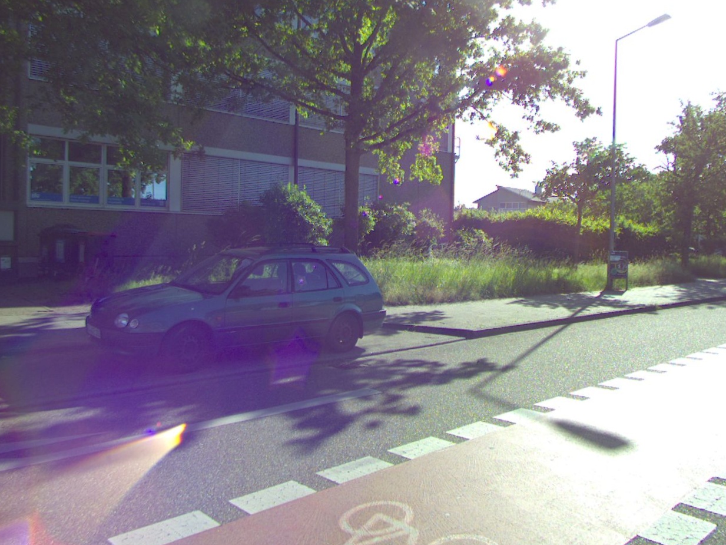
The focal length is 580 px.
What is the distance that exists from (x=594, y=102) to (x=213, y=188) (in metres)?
13.2

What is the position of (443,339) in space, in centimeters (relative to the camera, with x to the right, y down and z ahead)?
(130, 104, 975)

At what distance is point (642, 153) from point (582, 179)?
8.54ft

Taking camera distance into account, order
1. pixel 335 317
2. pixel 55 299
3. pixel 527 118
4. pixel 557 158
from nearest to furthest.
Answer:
pixel 335 317
pixel 55 299
pixel 527 118
pixel 557 158

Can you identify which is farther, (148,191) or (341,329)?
(148,191)

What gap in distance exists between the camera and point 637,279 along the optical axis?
72.3 ft

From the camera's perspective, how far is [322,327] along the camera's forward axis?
807 cm

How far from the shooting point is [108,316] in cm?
657

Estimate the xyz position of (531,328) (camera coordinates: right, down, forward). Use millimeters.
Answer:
(3130, 992, 11186)

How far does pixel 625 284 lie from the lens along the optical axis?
2051cm

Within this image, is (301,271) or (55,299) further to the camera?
(55,299)

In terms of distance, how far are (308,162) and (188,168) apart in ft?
18.3

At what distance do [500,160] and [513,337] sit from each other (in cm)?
949

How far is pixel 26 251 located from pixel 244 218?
6803 mm

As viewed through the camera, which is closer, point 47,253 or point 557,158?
point 47,253

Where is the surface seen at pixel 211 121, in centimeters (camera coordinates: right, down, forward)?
(-568, -544, 2126)

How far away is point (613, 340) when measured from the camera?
32.4 ft

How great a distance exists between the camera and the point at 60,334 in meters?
8.08

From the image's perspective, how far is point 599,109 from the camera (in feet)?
52.9

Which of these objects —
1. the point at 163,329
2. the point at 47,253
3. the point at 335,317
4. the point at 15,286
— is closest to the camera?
the point at 163,329

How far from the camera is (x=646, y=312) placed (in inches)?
564

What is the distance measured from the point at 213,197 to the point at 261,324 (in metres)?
15.2

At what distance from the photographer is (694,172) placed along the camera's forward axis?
31.2 metres
